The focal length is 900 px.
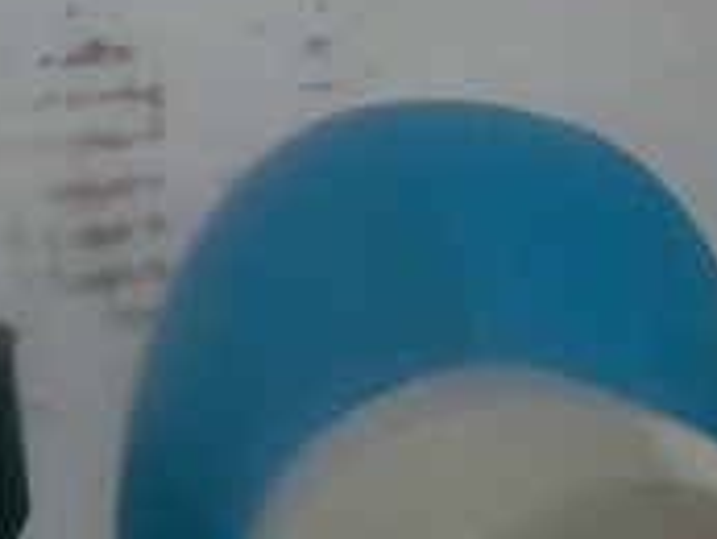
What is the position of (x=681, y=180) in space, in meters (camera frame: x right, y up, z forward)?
(0.081, 0.022, 0.237)

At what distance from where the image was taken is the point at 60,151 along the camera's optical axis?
0.729 ft

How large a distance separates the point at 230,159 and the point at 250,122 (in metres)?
0.011

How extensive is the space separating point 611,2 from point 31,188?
0.500 feet

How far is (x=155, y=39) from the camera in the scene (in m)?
0.223

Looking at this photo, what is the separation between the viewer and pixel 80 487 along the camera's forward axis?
0.741 feet

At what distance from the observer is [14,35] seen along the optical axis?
0.220 m

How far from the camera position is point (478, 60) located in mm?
231

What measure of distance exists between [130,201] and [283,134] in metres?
0.042

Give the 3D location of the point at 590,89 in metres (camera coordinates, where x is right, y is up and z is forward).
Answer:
(0.057, 0.045, 0.234)

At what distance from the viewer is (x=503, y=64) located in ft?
0.759

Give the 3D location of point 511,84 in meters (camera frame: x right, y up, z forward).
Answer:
(0.038, 0.046, 0.232)

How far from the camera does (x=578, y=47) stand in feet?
0.764

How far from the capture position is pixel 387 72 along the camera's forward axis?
0.229 metres

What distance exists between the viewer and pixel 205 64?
8.84 inches
